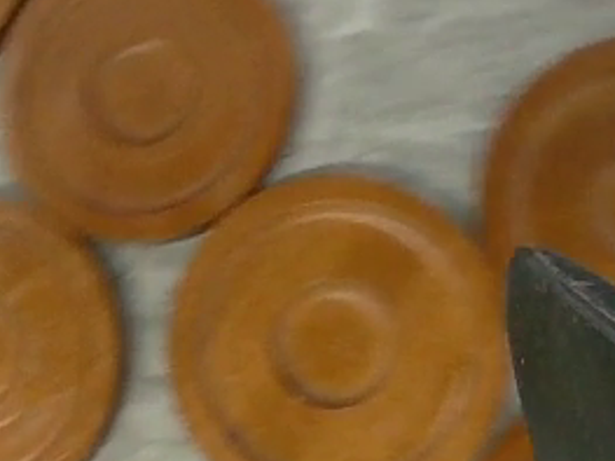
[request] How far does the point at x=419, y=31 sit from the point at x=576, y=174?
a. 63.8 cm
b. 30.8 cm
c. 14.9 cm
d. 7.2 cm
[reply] d.
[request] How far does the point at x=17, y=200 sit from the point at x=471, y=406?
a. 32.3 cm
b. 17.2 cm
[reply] b.
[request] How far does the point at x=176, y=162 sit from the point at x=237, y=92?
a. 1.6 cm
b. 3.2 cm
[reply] b.
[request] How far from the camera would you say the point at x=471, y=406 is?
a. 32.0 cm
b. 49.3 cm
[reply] a.
